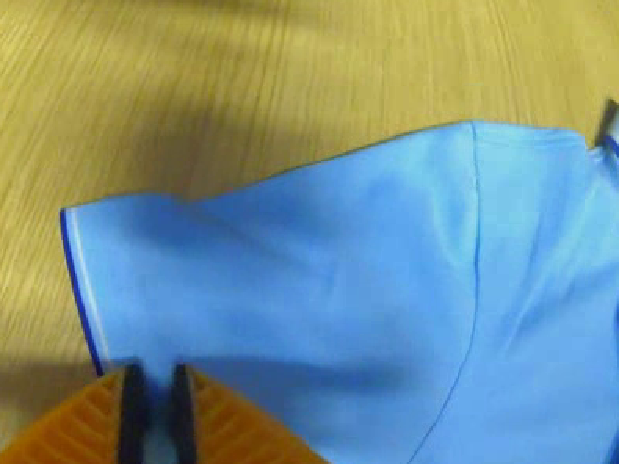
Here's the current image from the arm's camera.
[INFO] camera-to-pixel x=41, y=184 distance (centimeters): 16
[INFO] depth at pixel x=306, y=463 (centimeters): 10
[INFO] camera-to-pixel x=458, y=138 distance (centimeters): 21
